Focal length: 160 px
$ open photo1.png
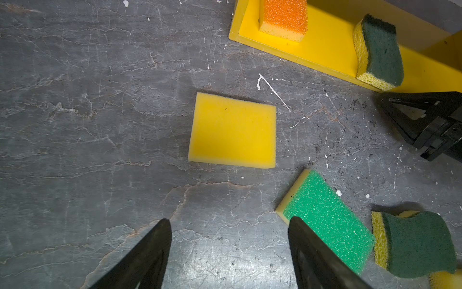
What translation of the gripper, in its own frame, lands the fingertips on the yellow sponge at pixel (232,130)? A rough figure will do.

right by 0cm / up by 1cm / forward by 10cm

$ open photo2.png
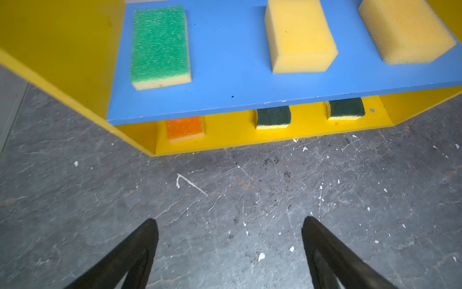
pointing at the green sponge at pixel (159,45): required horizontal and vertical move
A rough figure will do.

left by 8cm / up by 9cm

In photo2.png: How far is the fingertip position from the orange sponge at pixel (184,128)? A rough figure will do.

24cm

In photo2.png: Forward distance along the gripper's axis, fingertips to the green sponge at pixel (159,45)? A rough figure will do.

17cm

